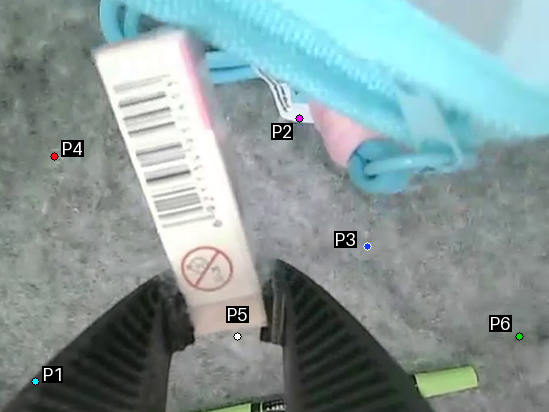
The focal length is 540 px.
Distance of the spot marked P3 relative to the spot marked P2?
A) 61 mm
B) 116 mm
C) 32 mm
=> A
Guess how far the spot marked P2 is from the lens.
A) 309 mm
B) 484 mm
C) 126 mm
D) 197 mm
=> D
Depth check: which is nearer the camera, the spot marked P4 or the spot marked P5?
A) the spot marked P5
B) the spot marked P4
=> B
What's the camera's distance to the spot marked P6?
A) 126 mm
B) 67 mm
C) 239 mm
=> C
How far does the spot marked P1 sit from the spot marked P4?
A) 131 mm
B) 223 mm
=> A
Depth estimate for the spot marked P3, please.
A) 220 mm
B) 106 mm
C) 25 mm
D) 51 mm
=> A
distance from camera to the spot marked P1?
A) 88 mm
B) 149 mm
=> A
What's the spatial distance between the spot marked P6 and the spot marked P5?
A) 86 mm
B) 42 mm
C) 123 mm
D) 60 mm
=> C
